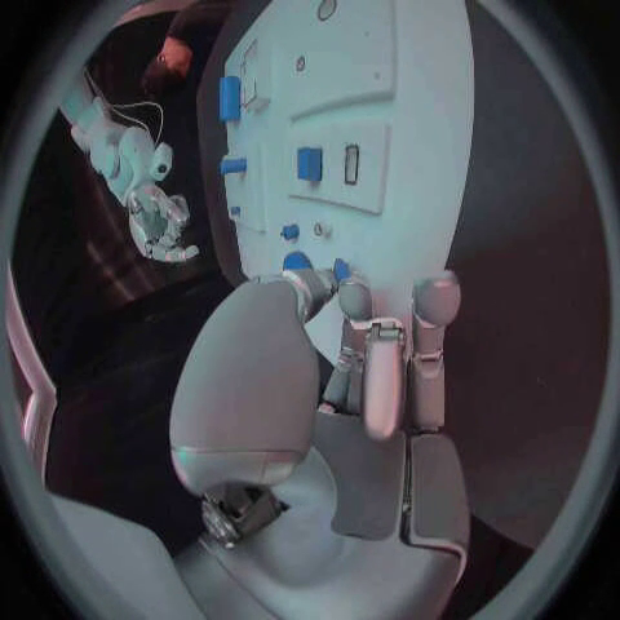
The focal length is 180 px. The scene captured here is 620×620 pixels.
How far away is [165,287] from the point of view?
49.33 inches

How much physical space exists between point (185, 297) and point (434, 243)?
156.9 centimetres

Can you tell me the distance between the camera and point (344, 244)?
16.2 centimetres

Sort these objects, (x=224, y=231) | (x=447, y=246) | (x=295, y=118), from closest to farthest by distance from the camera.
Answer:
(x=447, y=246)
(x=295, y=118)
(x=224, y=231)

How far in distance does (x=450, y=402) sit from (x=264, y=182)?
11.97 inches

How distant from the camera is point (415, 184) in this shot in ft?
0.329

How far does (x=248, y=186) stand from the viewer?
0.764 feet

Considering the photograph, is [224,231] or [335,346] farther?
[224,231]

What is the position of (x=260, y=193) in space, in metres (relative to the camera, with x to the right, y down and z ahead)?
(-0.072, -0.131, 0.220)

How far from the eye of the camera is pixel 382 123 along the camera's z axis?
0.094m

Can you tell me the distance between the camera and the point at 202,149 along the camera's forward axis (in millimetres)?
344

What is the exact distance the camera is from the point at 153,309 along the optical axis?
3.455ft

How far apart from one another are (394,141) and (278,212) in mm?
156

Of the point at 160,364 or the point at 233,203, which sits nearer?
the point at 233,203

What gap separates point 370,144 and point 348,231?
6.5 cm

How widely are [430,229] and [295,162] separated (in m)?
0.140

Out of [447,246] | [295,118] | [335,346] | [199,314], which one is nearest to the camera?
[447,246]

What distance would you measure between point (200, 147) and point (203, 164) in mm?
40

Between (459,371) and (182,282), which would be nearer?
(459,371)

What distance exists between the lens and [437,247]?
0.347 feet

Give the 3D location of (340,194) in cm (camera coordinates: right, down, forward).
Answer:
(2.4, -8.1, 14.0)

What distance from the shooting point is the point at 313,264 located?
20.2 cm

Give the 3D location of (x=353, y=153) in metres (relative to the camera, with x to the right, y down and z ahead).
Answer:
(0.032, -0.100, 0.117)
